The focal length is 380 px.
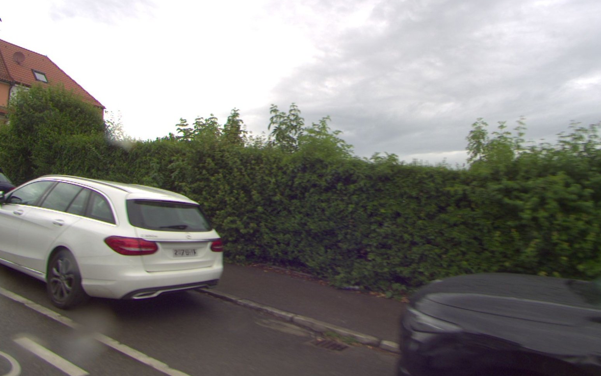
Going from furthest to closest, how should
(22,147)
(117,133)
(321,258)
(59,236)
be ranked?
(22,147) > (117,133) > (321,258) > (59,236)

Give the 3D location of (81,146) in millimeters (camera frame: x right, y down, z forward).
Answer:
(-6175, -1118, 11132)

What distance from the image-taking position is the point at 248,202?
808cm

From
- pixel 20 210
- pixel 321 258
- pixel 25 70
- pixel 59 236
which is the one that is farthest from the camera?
pixel 25 70

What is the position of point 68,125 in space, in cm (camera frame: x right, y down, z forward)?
(-719, -183, 1224)

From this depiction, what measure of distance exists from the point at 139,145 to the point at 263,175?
4193mm

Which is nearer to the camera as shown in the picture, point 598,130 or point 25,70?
point 598,130

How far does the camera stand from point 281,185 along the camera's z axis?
7.74 metres

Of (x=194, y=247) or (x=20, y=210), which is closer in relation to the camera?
(x=194, y=247)

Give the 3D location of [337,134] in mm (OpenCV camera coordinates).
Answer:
(741, -1014, 7632)

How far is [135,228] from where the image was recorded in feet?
13.8

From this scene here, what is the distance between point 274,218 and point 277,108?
8.01 ft

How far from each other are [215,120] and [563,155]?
8.21 meters

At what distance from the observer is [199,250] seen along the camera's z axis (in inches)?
188

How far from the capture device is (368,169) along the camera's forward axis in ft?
22.2

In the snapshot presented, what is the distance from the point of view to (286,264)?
7.87 m

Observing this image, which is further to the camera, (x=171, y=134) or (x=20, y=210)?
(x=171, y=134)

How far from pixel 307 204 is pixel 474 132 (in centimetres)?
533

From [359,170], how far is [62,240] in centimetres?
456

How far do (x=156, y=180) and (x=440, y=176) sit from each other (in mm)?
6598

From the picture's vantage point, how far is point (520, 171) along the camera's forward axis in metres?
5.75

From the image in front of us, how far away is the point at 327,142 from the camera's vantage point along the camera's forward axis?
8.07m

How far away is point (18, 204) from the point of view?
210 inches
